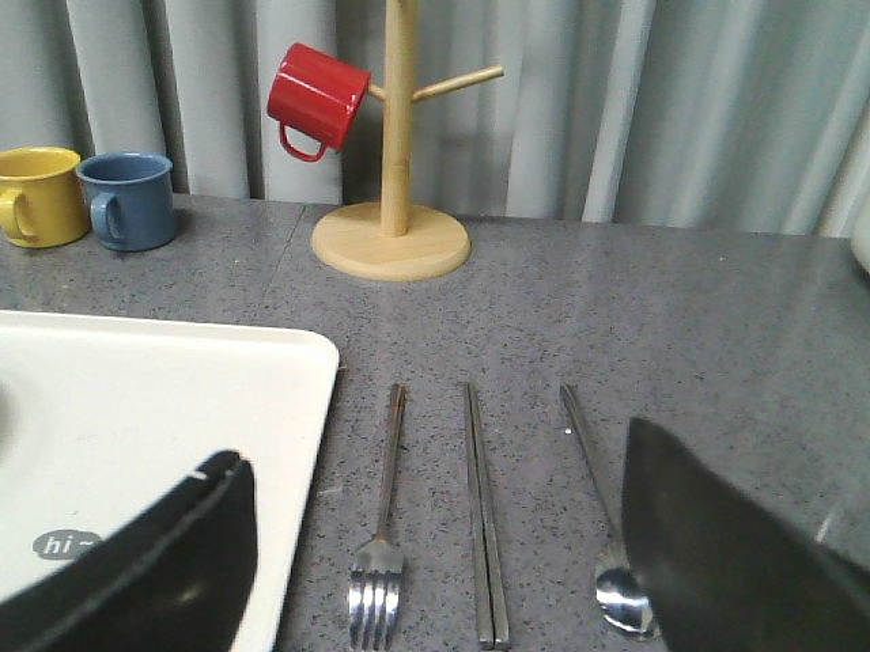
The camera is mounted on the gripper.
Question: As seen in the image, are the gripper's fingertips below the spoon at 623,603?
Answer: No.

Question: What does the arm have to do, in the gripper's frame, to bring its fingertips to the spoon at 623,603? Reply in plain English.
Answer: 0.088 metres to the right, 0.174 metres down and 0.156 metres forward from the fingertips.

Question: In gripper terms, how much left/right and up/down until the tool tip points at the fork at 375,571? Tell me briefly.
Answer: Just 0.031 metres to the left and 0.166 metres down.

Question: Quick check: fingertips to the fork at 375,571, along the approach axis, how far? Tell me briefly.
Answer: Around 0.167 metres to go.

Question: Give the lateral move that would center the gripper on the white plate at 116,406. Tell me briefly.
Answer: That's 0.200 metres to the left.

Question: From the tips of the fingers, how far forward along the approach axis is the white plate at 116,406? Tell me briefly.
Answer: Looks like 0.270 metres.

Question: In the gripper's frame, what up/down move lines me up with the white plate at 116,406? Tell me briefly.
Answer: You'd move 0.131 metres down.

